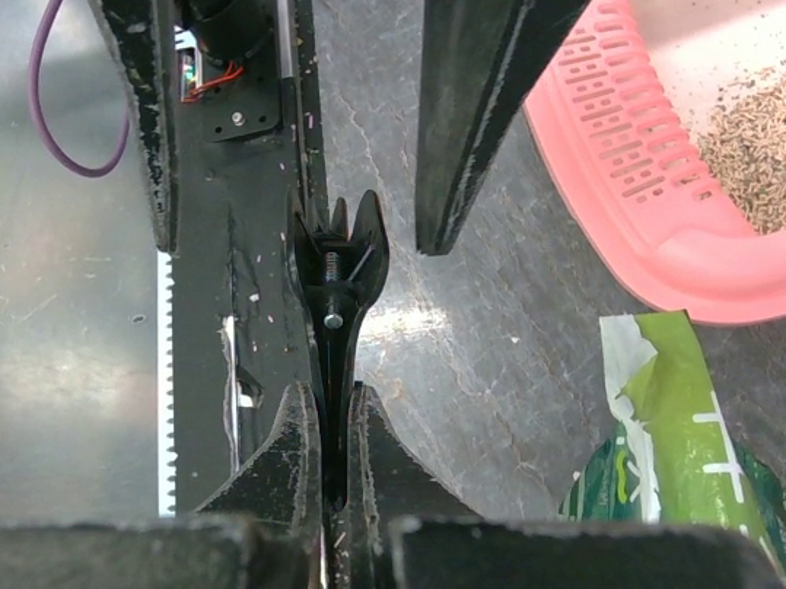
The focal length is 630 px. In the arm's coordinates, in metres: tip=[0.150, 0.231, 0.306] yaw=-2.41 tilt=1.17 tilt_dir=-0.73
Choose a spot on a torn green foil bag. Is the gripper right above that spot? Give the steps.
Torn green foil bag: at (668, 473)
Where the gripper would land: (450, 466)
Error right in the image ≈ 0.094 m
Error up in the image ≈ -0.015 m
Image right, in the arm's axes = (cos(yaw), sin(yaw)) = (cos(-2.41), sin(-2.41)) = (-0.744, -0.668)
Image up, in the arm's axes = (-sin(yaw), cos(yaw)) = (0.668, -0.744)
Move = error right * image right + error up * image up = 0.094 * (-0.744, -0.668) + (-0.015) * (0.668, -0.744) = (-0.080, -0.052) m
Target = tip + move = (0.150, 0.231) + (-0.080, -0.052) = (0.070, 0.179) m
Length of the move = sqrt((-0.080)^2 + (-0.052)^2) = 0.095 m
Lined up (within 0.02 m)? 0.095 >= 0.02, so no
